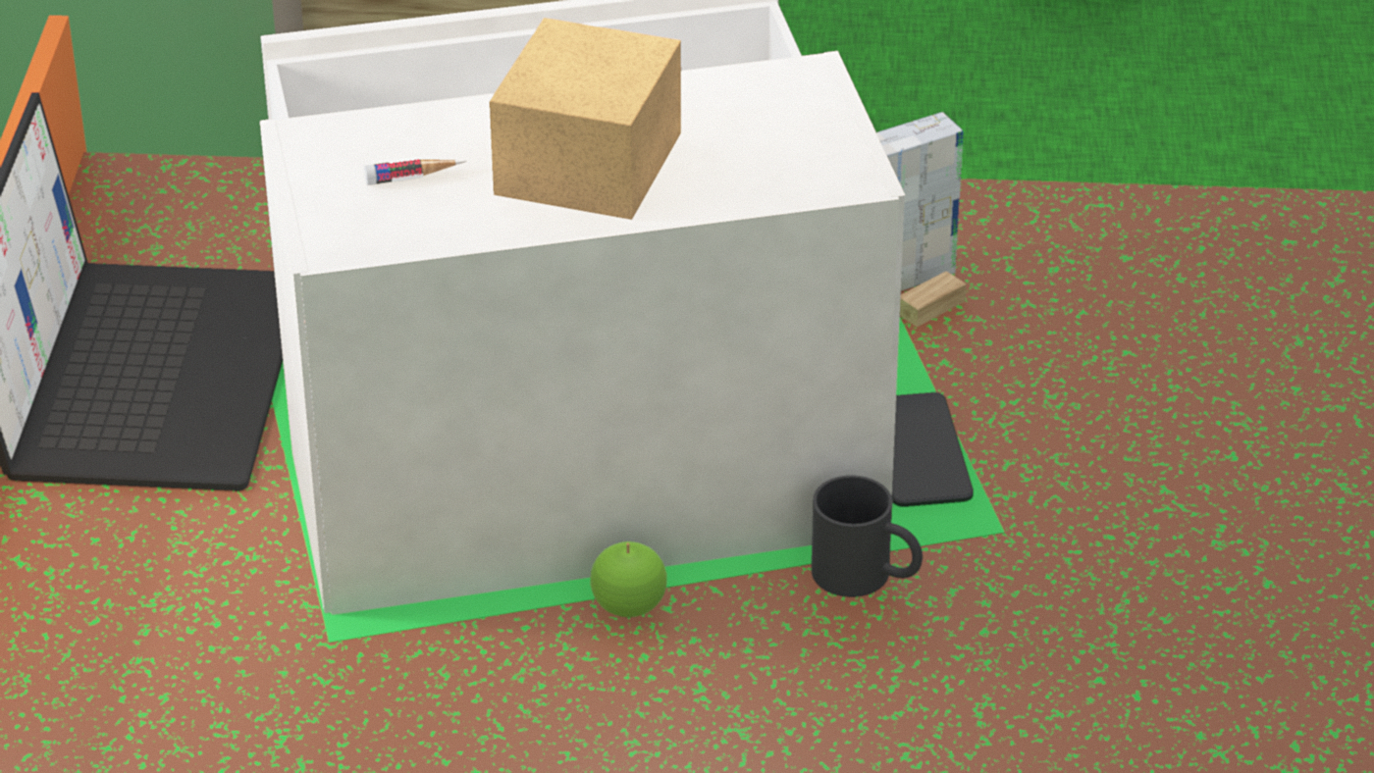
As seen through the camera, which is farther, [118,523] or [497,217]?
[118,523]

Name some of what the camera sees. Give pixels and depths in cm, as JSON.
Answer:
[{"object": "block", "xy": [931, 298], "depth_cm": 338.2}, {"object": "phone", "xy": [927, 453], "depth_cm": 321.4}]

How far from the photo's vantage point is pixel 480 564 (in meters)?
3.05

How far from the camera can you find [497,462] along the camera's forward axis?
298.4cm

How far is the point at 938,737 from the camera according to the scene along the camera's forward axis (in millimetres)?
2924

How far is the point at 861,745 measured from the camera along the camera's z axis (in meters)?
2.92

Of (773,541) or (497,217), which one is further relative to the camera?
(773,541)

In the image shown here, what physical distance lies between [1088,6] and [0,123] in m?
1.70

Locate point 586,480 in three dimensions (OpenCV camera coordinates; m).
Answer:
(-0.089, 0.083, 3.018)

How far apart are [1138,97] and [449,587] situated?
2.19 m

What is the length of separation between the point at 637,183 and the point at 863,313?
9.59 inches

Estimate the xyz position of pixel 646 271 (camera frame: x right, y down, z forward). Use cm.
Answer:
(-3.5, -9.8, 289.2)

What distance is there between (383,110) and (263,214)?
1.842 ft

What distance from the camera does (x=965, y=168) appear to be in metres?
4.83

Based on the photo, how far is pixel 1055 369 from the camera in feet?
10.93

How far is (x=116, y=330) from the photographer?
3.37m

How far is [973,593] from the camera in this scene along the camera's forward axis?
3070 millimetres
